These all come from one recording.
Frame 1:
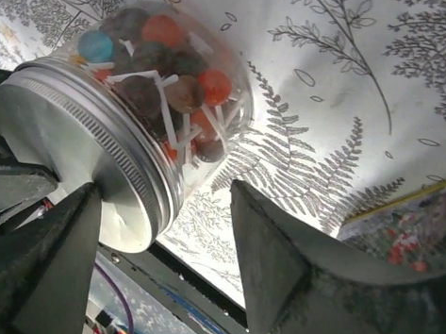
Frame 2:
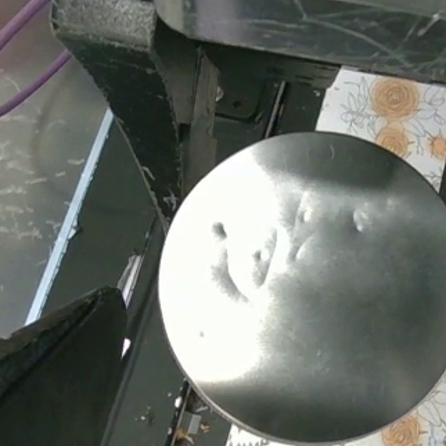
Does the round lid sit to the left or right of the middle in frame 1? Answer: Left
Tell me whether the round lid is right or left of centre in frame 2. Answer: Right
